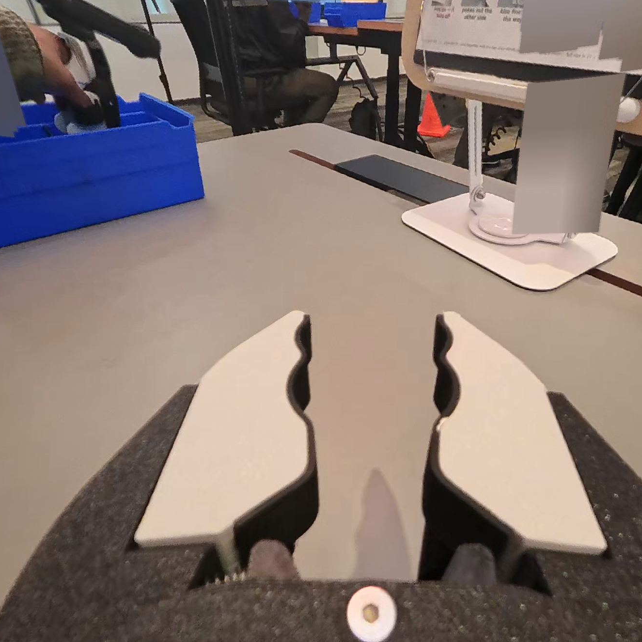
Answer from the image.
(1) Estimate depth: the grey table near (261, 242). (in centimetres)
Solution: 48.1 cm
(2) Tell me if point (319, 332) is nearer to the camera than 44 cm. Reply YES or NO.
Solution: YES
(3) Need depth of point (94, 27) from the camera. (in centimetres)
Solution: 52.5 cm
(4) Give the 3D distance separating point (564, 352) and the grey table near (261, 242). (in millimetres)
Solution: 345 mm
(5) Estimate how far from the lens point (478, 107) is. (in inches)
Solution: 17.2 in
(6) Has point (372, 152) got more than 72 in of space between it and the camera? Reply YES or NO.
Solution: NO
